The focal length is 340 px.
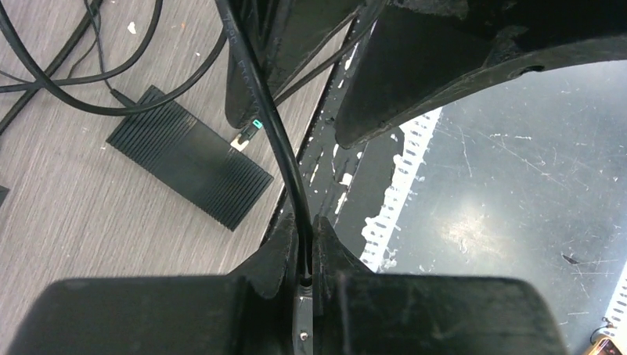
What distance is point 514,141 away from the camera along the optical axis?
0.403m

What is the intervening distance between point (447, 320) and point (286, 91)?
1.020ft

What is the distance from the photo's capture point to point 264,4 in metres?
0.092

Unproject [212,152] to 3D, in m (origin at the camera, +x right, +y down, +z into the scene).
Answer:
(-0.093, -0.023, 0.311)

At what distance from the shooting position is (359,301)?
33 millimetres

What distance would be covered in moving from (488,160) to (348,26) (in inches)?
8.77

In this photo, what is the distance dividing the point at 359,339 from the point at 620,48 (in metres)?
0.099

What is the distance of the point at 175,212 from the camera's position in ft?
1.092

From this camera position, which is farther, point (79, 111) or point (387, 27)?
point (79, 111)

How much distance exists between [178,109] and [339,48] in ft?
0.571

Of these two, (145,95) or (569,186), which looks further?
(569,186)

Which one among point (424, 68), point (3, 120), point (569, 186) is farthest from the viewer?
point (569, 186)

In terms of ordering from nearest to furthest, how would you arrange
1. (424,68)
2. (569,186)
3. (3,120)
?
1. (424,68)
2. (3,120)
3. (569,186)

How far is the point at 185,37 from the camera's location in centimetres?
32.2

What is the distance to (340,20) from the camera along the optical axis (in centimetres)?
7.7

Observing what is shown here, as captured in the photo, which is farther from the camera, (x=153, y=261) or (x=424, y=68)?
(x=153, y=261)

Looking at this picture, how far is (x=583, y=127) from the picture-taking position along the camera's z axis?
16.60 inches

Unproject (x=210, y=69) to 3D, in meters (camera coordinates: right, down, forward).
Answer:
(-0.101, -0.106, 0.330)

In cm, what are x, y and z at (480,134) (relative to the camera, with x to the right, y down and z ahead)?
(19.4, -5.0, 39.3)

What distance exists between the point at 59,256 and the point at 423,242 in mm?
375

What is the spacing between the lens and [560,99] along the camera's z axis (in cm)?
41.2

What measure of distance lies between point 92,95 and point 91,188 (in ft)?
0.286

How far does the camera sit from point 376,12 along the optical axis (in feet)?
1.179
